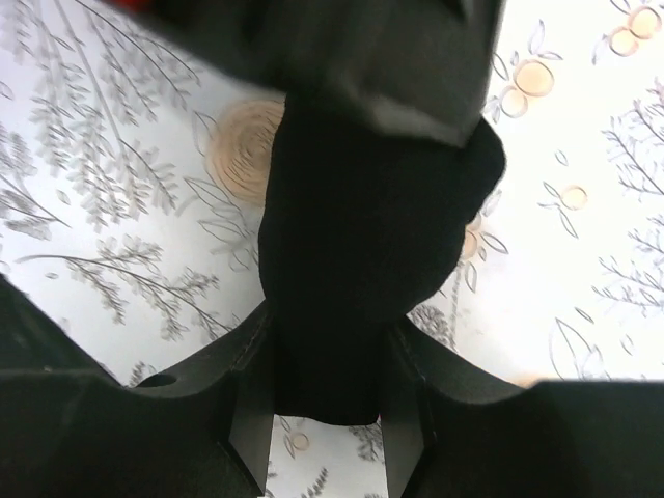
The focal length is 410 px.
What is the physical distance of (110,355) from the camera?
172 millimetres

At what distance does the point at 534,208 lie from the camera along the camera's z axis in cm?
14.2

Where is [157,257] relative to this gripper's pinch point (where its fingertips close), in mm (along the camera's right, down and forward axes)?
(-69, -17, 13)

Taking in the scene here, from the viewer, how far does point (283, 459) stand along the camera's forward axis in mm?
169

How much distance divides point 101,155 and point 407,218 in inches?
5.03

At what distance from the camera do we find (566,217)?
0.141 m

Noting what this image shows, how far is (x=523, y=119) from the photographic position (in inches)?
5.44

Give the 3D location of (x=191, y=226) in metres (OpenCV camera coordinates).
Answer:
(-0.055, -0.010, 0.158)

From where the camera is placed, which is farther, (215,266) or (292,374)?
(215,266)

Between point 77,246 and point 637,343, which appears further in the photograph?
point 77,246

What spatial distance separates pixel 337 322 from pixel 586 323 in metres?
0.098

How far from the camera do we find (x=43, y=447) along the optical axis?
31 mm

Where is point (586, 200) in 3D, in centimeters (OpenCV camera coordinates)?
(8.8, -1.8, 14.0)

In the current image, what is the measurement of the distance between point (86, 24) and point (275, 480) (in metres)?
0.196

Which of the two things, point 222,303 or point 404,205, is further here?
point 222,303

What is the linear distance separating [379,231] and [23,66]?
6.25 inches

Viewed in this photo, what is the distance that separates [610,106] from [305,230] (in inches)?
4.44

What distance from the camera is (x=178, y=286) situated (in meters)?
0.163

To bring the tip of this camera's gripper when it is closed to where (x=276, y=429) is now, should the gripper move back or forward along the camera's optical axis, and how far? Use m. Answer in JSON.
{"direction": "forward", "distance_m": 0.019}

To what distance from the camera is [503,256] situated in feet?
0.479

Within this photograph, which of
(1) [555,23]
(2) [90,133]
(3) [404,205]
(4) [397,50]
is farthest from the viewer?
(2) [90,133]

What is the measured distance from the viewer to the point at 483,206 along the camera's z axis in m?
0.144

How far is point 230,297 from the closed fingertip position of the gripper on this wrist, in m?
0.041

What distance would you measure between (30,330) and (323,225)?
0.156 metres

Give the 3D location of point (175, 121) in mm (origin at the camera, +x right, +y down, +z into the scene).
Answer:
(-59, -50, 153)

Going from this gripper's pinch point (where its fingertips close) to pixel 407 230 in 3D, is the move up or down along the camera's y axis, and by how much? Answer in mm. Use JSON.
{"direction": "up", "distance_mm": 25}

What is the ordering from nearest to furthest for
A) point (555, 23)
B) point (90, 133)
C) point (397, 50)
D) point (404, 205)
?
point (397, 50) → point (404, 205) → point (555, 23) → point (90, 133)
